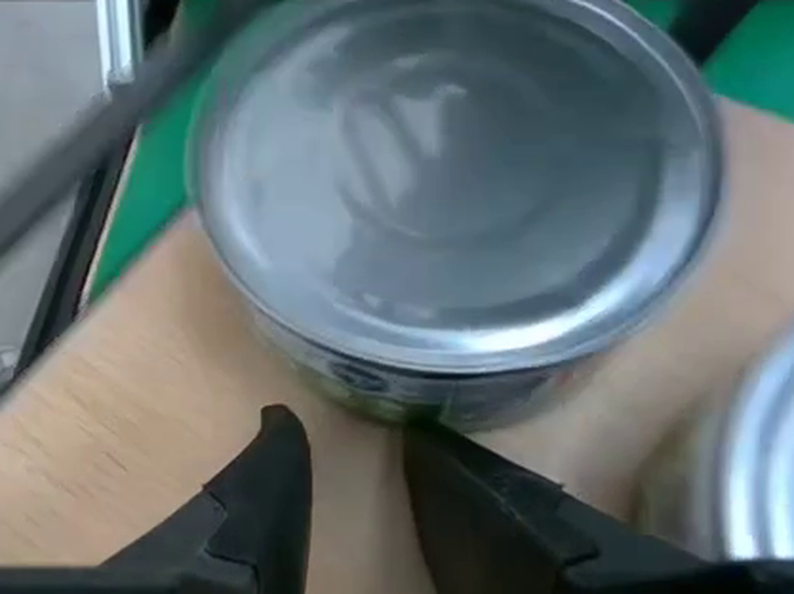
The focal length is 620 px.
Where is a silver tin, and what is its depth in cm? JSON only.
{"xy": [457, 149], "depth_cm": 9.1}
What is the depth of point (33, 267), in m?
1.191
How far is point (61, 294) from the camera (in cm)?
33.2
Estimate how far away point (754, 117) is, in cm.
13.0
